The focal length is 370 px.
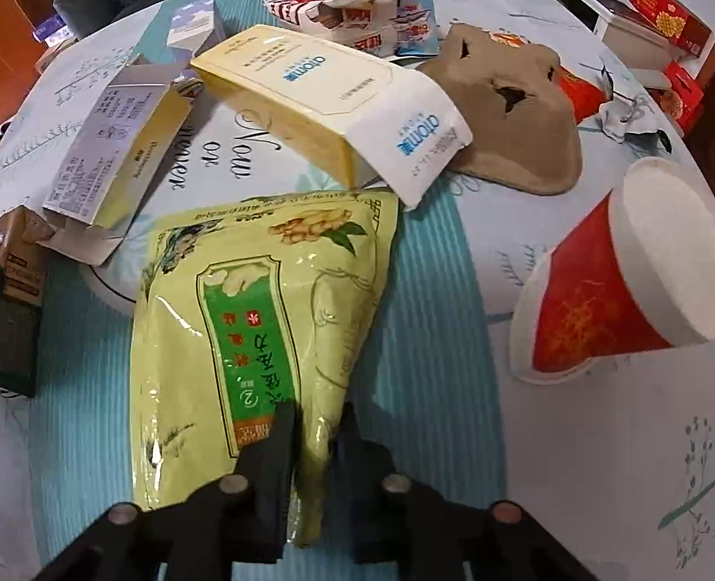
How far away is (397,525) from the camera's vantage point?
0.218 ft

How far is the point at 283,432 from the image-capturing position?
0.327 feet

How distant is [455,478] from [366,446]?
0.159 ft

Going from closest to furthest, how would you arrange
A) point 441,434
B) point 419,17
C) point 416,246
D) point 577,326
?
point 577,326, point 441,434, point 416,246, point 419,17

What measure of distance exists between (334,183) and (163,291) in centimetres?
9.3

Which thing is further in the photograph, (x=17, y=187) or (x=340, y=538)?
(x=17, y=187)

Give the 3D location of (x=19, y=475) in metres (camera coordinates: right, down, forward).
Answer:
(-0.185, 0.100, 0.113)

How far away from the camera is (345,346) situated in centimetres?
11.5

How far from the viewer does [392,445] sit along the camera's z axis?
125 millimetres

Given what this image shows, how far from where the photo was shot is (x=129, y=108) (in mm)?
159

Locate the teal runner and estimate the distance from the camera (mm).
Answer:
(430,356), 137 mm

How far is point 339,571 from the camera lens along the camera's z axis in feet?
0.35

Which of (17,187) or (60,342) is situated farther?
(17,187)

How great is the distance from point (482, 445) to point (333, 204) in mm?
111

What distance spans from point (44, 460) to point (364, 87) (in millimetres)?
241

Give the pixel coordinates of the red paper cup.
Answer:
(625, 279)

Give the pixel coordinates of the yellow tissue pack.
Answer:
[257, 355]

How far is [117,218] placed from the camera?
0.522 feet

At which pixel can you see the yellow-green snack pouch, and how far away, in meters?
(264, 326), 0.115 meters

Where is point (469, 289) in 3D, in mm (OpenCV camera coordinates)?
(47, -1, 147)

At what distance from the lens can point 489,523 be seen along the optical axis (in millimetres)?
64
